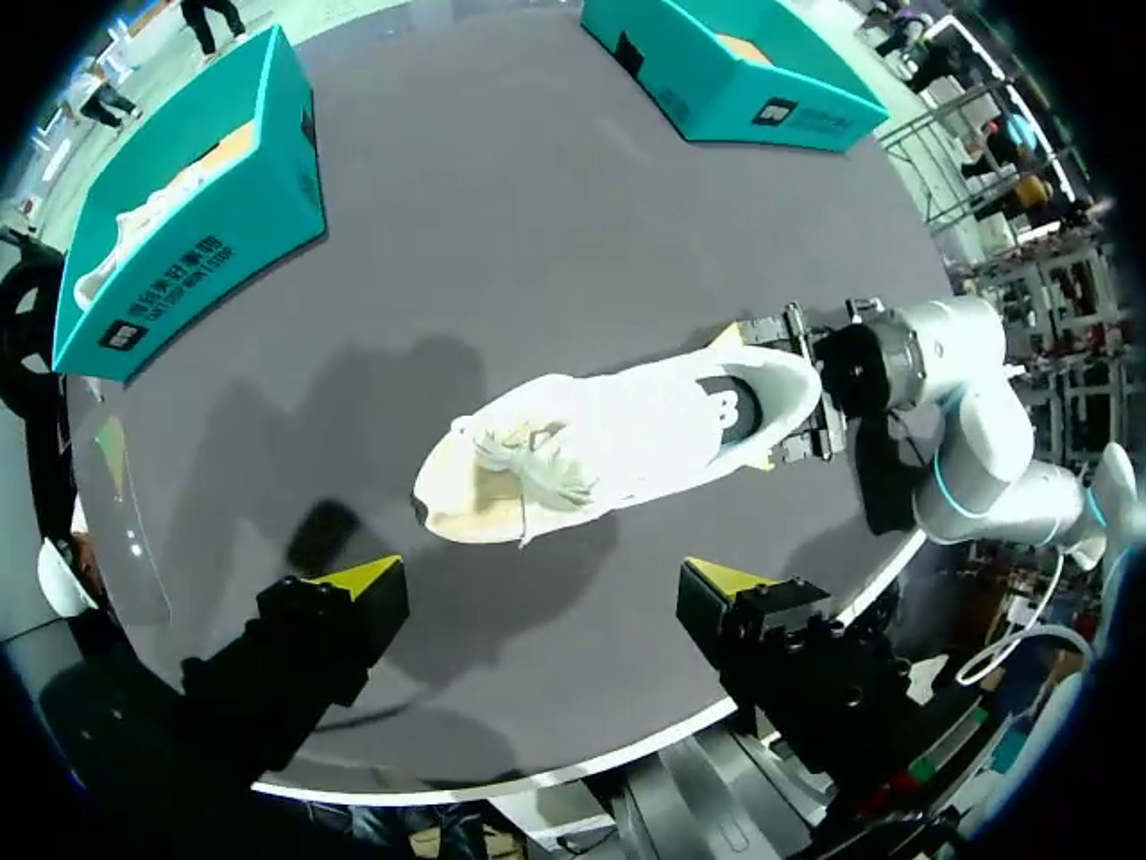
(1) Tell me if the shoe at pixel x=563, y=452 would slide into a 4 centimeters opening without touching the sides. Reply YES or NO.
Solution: NO
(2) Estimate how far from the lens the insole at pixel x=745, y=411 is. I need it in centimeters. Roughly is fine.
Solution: Around 28 centimeters
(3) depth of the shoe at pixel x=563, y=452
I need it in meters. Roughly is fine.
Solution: Around 0.22 meters
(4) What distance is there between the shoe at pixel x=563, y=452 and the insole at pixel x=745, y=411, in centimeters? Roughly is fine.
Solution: Around 16 centimeters
